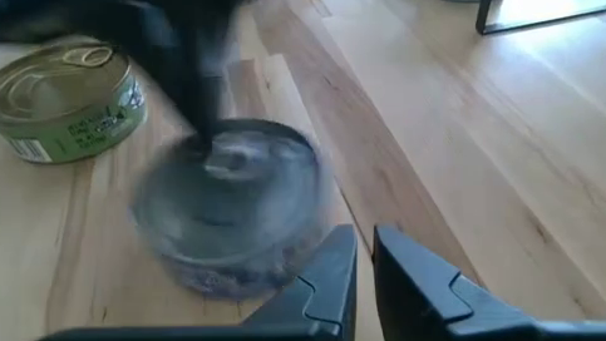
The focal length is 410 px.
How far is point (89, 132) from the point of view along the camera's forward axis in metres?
0.24

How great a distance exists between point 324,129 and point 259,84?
69mm

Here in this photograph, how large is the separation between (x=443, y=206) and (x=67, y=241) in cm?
18.8

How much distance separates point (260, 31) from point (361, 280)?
0.804 feet

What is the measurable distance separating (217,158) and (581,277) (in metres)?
0.17

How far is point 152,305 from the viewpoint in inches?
7.09

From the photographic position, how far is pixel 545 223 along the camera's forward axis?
7.50 inches

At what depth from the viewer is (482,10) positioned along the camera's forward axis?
0.31 m

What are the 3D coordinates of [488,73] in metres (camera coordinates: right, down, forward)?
(0.132, -0.069, 0.282)

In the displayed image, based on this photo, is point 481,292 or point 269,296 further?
point 269,296

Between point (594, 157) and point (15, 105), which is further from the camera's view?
point (15, 105)

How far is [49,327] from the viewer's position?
0.581 feet

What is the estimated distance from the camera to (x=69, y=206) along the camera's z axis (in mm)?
225

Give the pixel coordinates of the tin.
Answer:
[228,221]

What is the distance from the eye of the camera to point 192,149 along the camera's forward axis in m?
0.19

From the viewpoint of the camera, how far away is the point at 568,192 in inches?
7.97

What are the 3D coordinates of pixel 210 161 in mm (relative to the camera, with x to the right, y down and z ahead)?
(-42, -4, 190)

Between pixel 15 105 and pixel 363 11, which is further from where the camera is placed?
pixel 363 11
